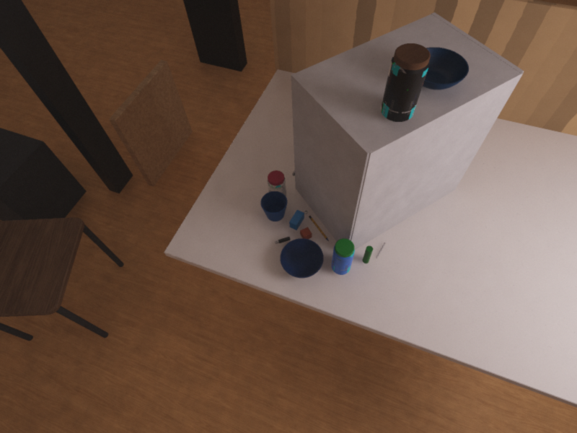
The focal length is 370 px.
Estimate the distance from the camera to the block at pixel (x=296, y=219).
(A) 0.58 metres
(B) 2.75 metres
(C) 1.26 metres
C
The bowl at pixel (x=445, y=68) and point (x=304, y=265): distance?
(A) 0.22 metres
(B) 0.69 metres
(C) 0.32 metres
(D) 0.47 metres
B
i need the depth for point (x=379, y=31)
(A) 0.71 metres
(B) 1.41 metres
B
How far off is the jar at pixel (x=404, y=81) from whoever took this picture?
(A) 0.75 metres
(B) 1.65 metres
A
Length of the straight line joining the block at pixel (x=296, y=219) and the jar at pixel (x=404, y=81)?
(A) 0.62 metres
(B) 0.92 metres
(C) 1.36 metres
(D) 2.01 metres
A
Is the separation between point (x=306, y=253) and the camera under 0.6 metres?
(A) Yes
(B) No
B
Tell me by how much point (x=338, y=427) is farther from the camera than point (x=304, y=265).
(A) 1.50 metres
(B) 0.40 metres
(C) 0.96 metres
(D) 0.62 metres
B
